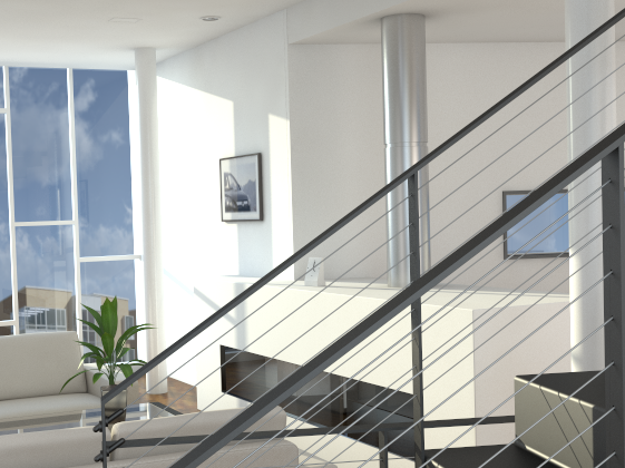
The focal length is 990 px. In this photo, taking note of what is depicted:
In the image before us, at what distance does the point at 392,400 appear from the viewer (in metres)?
4.36

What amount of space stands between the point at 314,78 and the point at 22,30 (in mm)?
1826

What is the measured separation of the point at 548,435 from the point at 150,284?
481cm

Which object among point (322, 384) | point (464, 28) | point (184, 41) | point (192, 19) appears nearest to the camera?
point (322, 384)

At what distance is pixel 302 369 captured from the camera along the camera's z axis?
1403 millimetres

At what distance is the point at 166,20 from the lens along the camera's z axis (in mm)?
5860

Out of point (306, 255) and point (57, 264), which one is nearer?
point (306, 255)

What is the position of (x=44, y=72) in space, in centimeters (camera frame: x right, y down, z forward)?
(-206, -124, 745)

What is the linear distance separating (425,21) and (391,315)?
3.87 metres

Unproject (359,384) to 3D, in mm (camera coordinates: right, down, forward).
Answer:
(213, 697, 4590)

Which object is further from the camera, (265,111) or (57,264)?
(57,264)

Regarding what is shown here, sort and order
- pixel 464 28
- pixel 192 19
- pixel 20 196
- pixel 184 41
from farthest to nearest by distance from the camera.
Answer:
1. pixel 20 196
2. pixel 184 41
3. pixel 192 19
4. pixel 464 28

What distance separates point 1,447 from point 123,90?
5152 mm

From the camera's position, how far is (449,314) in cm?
399

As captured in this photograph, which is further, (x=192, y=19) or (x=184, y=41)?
(x=184, y=41)

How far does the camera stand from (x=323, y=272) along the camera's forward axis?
206 inches

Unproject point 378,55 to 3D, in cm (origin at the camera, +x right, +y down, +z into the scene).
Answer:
(38, -104, 583)

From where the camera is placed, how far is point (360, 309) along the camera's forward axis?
455 cm

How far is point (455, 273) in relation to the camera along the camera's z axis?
596 centimetres

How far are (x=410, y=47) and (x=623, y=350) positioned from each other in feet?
12.0

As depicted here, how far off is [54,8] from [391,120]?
6.46 ft

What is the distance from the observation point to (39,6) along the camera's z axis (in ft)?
17.3

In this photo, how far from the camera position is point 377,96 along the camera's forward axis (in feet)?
19.1
